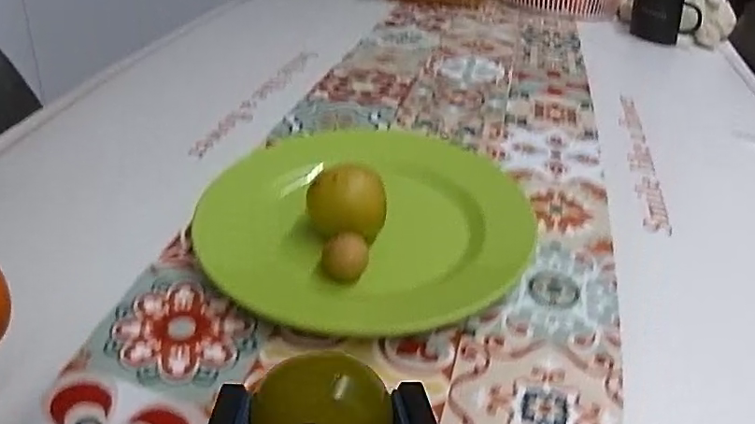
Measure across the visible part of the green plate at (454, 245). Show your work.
Physical size ≈ 21.3 cm
Edges: (192, 233), (535, 233)
Apparent size = 535 - 192 = 343 px
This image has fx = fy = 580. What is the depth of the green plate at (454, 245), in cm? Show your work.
Distance = focal length * physical size / apparent size = 580 * 21.3 / 343 = 36.0 cm
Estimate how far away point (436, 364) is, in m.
0.289
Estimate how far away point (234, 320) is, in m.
0.321
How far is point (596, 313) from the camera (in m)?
0.310
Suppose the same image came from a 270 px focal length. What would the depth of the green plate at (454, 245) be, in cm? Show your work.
Distance = focal length * physical size / apparent size = 270 * 21.3 / 343 = 16.8 cm
